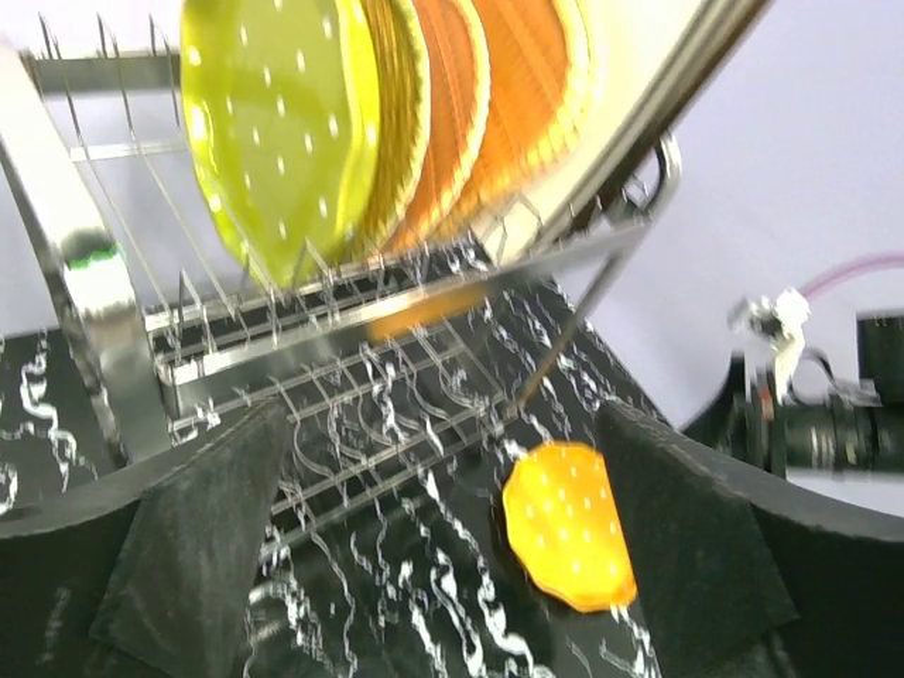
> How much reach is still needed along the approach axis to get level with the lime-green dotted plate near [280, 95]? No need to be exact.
21 cm
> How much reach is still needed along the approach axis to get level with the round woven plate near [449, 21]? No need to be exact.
25 cm
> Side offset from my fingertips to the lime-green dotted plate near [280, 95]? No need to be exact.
Left: 9 cm
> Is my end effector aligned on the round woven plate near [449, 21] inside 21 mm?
Yes
